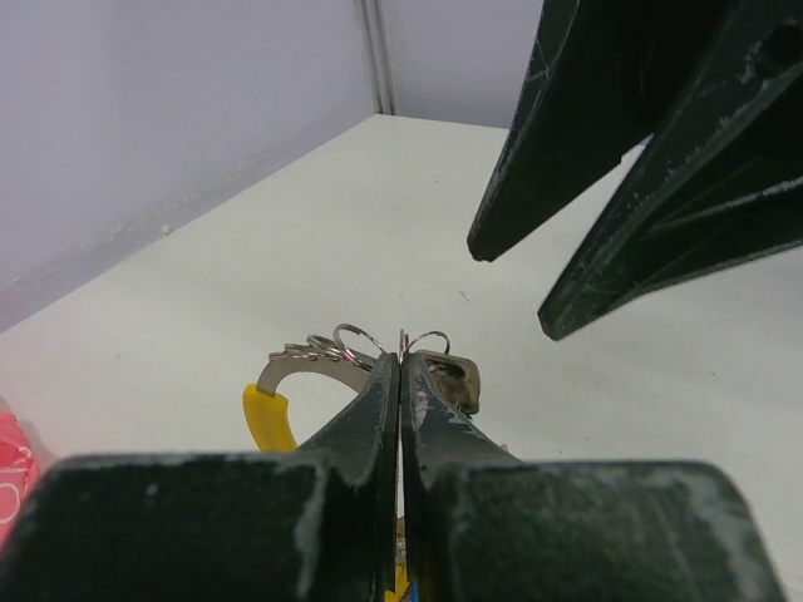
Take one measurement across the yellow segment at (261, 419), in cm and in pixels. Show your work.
True span ≈ 1.3 cm
Edges: (247, 422), (287, 414)
Span in pixels = √((287 - 247)² + (422 - 414)²) = 41 px
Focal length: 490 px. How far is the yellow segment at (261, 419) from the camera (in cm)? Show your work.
Depth = focal length × true span / span in pixels = 490 × 1.3 / 41 = 15.5 cm
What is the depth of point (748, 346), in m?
0.355
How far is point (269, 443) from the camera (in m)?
0.167
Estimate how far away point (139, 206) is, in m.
0.594
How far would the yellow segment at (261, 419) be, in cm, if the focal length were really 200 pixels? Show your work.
Depth = focal length × true span / span in pixels = 200 × 1.3 / 41 = 6.3 cm
